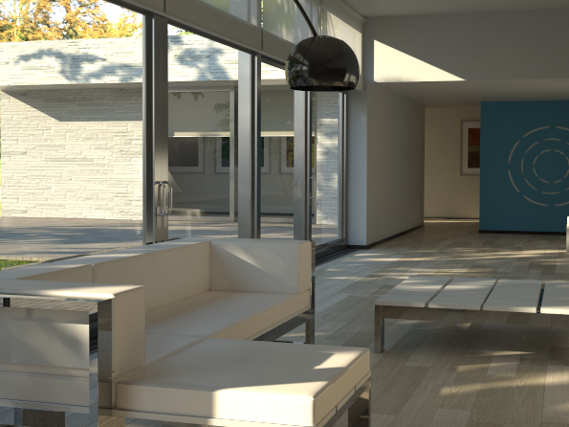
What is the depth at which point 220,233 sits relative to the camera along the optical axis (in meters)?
6.83

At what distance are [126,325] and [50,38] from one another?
2249 mm

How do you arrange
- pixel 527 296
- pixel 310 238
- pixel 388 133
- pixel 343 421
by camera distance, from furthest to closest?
pixel 388 133, pixel 310 238, pixel 527 296, pixel 343 421

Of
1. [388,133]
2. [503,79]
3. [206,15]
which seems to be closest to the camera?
[206,15]

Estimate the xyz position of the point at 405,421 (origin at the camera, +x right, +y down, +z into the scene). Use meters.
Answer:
(0.51, 0.88, 3.58)

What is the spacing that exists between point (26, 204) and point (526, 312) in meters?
2.73

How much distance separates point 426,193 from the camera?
1818 centimetres

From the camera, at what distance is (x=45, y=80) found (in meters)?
4.55

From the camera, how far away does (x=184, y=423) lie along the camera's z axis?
8.94 feet

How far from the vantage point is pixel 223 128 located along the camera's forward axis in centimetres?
684

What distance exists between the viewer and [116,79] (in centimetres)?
524

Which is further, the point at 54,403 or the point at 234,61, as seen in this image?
the point at 234,61

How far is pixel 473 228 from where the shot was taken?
50.0ft

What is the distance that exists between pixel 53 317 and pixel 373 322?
3.36m

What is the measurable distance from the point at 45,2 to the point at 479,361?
3043 millimetres

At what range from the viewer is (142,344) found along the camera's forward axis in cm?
300

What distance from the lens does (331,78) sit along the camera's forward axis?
308 cm

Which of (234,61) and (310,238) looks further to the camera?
(310,238)

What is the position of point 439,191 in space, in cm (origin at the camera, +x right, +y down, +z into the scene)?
(333, -48, 1808)

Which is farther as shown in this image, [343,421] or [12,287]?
[343,421]

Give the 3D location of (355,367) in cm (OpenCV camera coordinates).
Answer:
(26, 56, 308)

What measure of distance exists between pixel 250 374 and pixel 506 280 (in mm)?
3292

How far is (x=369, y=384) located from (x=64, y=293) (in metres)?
1.21
